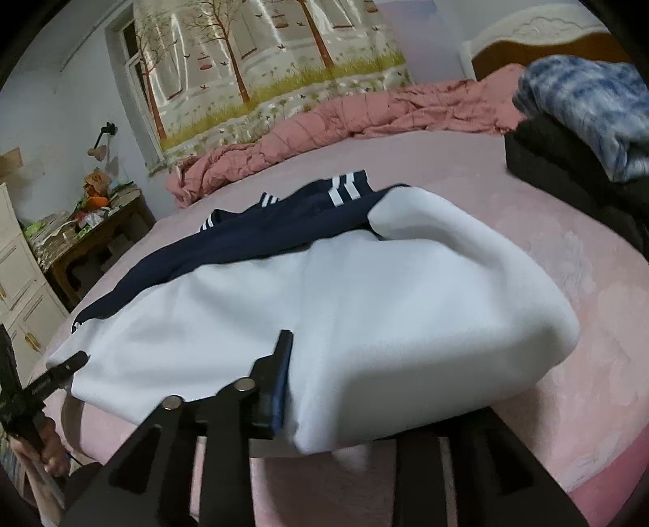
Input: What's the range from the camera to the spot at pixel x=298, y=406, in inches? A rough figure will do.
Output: 3 inches
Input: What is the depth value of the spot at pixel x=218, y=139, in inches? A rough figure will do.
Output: 48 inches
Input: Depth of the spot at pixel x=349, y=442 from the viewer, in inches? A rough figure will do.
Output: 3 inches
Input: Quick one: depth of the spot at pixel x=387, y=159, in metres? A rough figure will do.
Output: 0.50 metres
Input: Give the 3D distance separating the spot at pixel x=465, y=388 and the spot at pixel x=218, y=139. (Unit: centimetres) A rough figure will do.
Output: 155 centimetres
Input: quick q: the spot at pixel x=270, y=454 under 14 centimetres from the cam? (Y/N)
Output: Y
